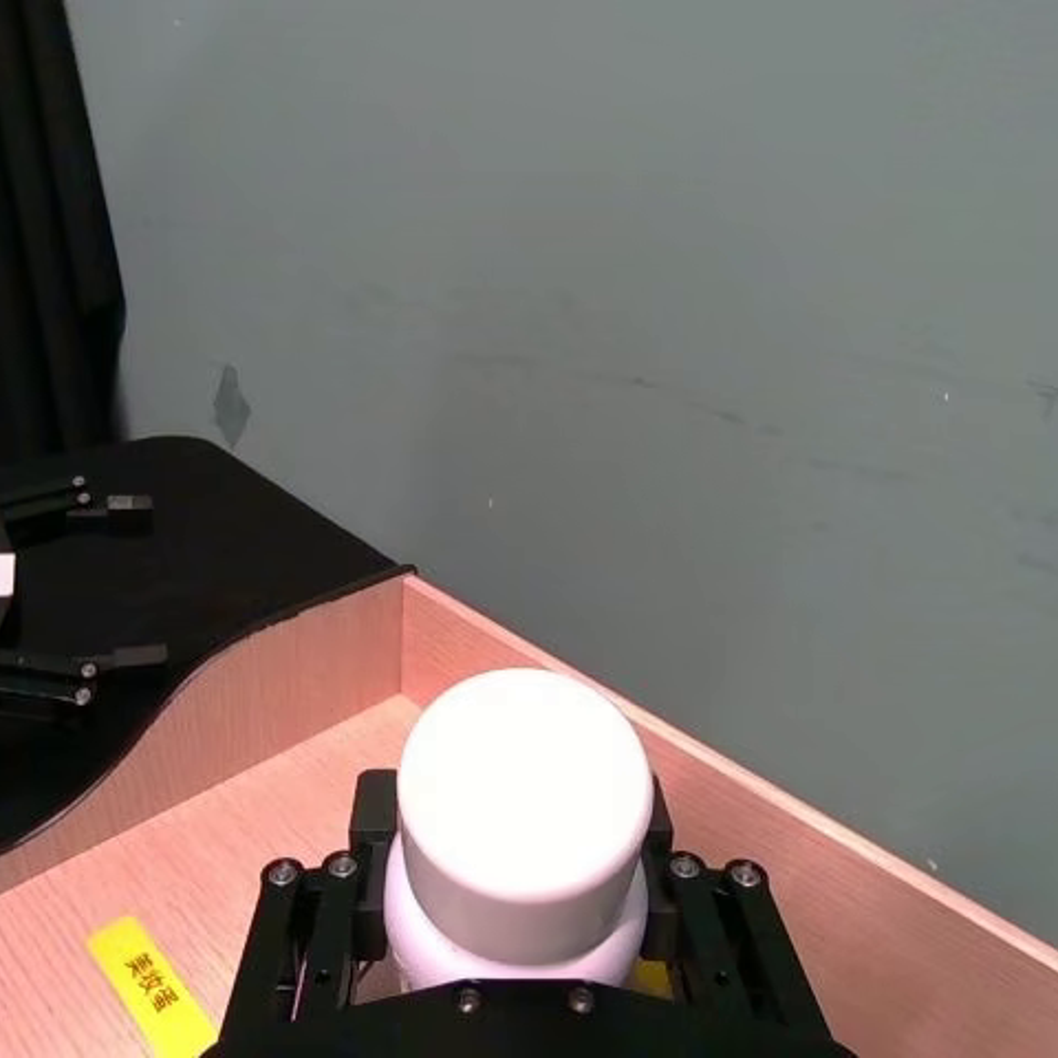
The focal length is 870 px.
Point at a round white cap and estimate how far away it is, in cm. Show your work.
Pixel: (523, 772)
Edge pixels: (525, 671), (525, 964)
Span in pixels = 964 − 671 = 293 px
Real span ≈ 4.0 cm
Depth = focal length × real span / span in pixels = 870 × 4.0 / 293 = 11.9 cm
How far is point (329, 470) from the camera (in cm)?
68.0
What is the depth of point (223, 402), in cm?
78.6
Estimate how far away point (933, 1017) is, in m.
0.215
